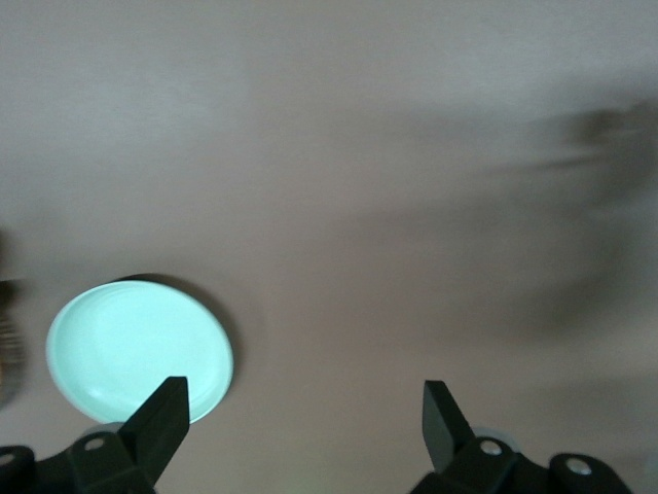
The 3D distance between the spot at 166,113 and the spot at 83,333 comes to 26.7 centimetres.
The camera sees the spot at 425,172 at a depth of 42.5 centimetres.
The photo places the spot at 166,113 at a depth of 38.9 centimetres.
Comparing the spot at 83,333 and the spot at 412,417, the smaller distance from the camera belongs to the spot at 83,333.
